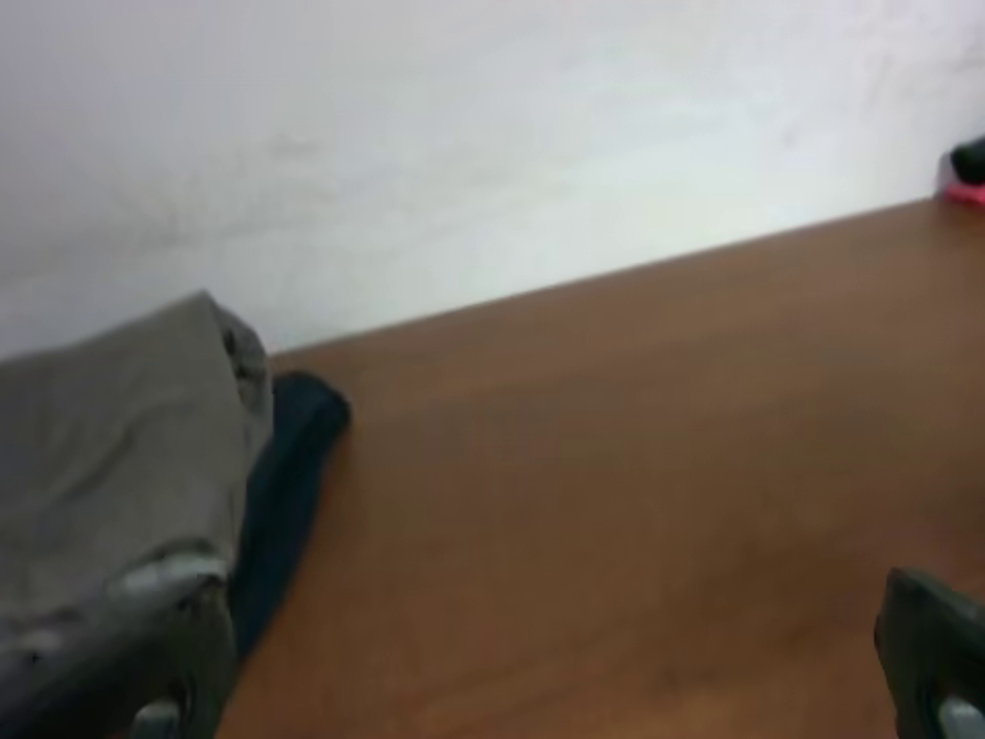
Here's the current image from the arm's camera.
Measured from the fingertips, the grey garment at pixel <81, 448> is 37.3 centimeters away.
The lateral shift required before the jaws line up with the navy garment at pixel <308, 403> is 17.1 centimeters to the left.
The along-axis distance from the fingertips to the navy garment at pixel <308, 403> works out to 32.7 centimeters.
